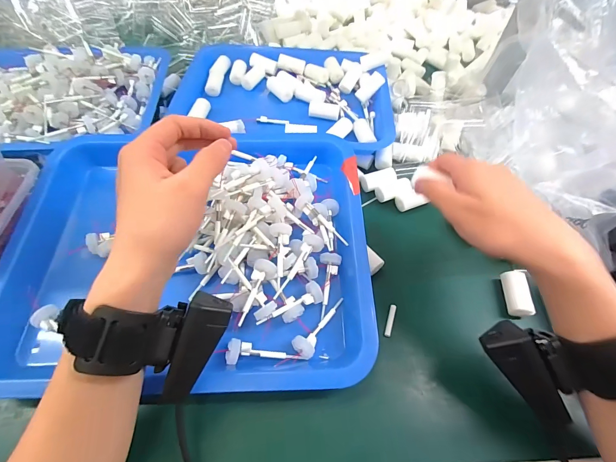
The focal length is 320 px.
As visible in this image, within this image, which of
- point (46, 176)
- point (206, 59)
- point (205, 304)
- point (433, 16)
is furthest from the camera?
point (433, 16)

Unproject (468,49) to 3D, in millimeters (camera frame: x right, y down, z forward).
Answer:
(271, -306, 530)

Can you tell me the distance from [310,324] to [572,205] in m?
0.26

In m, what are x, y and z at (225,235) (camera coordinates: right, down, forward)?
(-0.077, 0.004, 0.291)

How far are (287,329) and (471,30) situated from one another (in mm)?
609

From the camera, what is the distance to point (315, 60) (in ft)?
1.58

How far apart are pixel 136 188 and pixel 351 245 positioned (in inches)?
7.41

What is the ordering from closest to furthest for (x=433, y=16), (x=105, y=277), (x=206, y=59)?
(x=105, y=277), (x=206, y=59), (x=433, y=16)

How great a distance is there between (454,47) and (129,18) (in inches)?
23.19

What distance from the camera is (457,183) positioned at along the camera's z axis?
236mm

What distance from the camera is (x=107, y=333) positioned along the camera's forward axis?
17.3 cm

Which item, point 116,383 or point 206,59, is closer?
point 116,383

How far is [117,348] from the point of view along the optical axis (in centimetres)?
17.4

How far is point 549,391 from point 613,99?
210 mm

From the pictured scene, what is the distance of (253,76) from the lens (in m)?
0.47

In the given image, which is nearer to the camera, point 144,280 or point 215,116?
point 144,280

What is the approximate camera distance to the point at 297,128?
397 millimetres

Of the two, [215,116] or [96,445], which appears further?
[215,116]

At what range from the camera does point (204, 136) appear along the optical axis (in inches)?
9.35

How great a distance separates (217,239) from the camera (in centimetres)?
29.0

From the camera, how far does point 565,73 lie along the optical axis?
0.766ft

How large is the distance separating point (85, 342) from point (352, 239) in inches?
8.58

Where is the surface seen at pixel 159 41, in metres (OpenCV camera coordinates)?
(-0.273, -0.348, 0.578)
